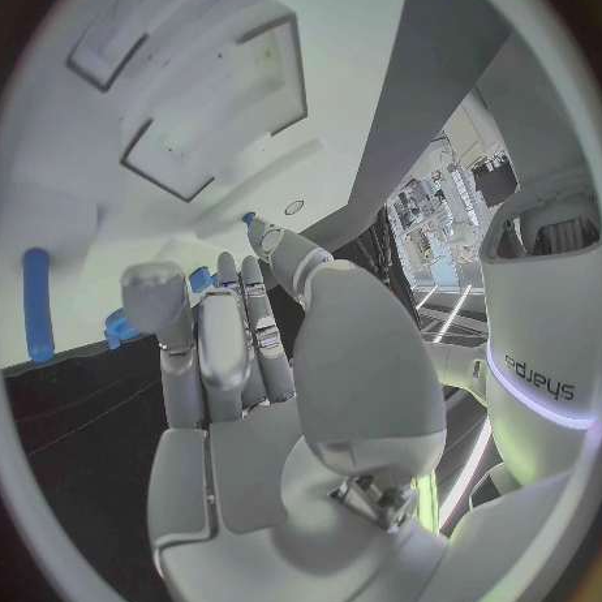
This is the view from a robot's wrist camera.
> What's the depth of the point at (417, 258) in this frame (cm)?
309.5 centimetres.
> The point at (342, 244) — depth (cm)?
61.7 centimetres.
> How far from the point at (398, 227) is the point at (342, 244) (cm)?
318.1 centimetres.
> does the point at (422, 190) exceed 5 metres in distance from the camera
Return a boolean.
False
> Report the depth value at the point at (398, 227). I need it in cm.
305.9 centimetres.
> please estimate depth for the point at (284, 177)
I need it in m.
0.122 metres.
